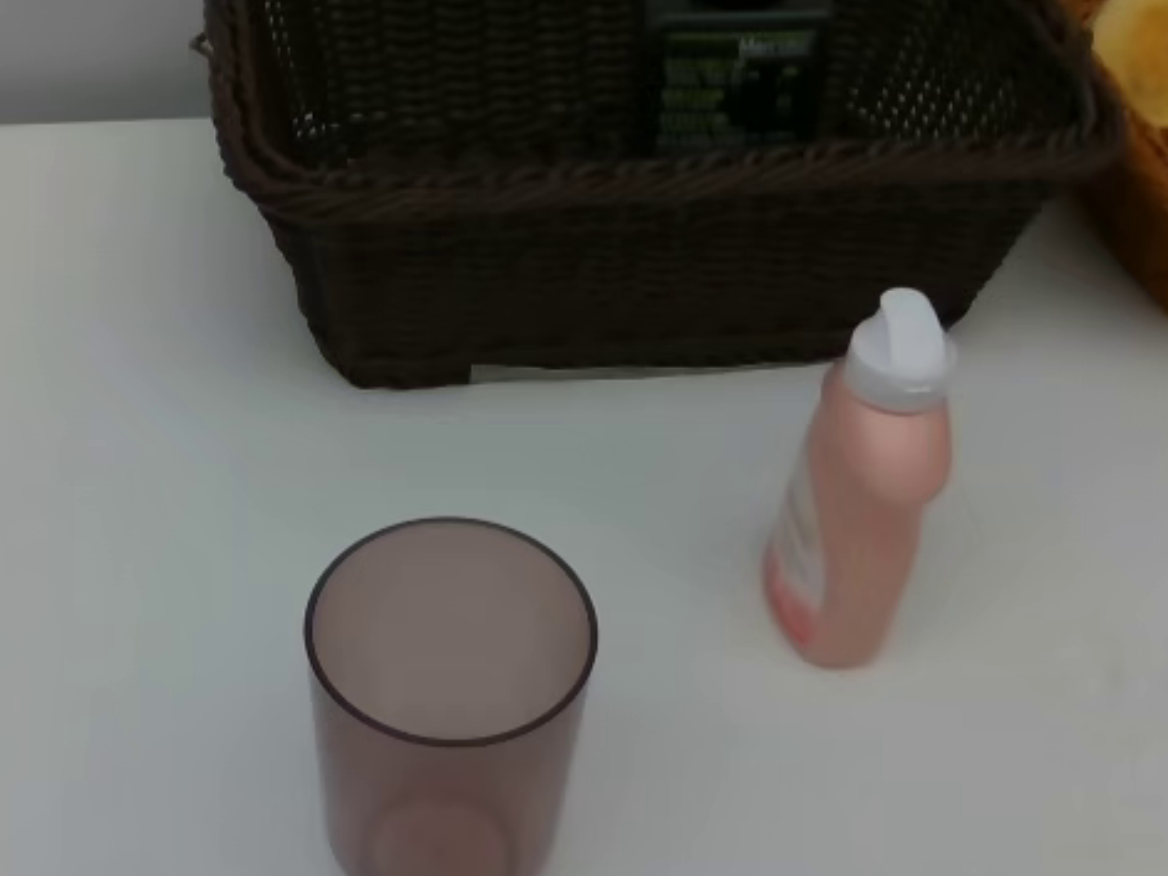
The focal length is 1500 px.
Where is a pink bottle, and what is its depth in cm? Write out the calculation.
Location: (879, 447)
Edges: (801, 455), (930, 500)
Size in pixels = √((930 - 801)² + (500 - 455)²) = 137 px
Actual size ≈ 4.1 cm
Distance from the camera = focal length · actual size / size in pixels = 1500 · 4.1 / 137 = 44.9 cm
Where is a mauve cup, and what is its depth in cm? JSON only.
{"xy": [452, 634], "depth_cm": 40.0}
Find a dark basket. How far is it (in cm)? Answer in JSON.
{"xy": [432, 142], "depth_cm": 64.3}
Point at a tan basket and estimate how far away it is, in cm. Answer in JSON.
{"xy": [1141, 204], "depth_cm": 58.3}
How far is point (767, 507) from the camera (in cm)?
51.9
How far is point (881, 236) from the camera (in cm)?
50.8
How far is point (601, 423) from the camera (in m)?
0.544
